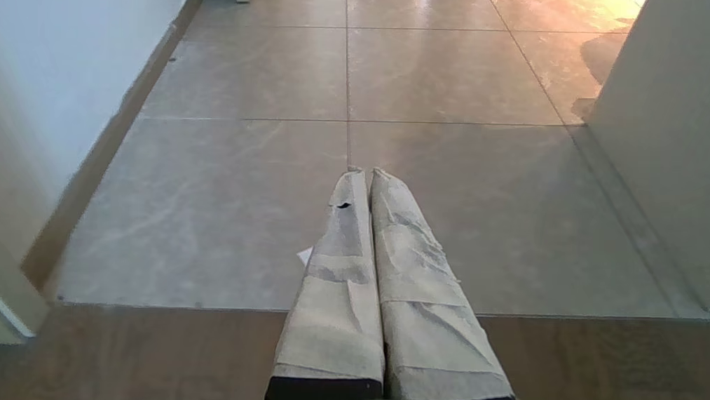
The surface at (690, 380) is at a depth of 0.8 m.
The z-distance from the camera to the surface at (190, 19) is 1.7 m.
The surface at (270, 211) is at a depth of 1.0 m.
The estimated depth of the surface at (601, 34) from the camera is 1.8 m.
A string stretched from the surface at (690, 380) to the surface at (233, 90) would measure 1.3 m.
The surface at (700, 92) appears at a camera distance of 0.9 m.
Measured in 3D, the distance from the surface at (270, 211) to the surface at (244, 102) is 0.5 m.
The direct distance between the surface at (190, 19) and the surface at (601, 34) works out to 1.6 m.
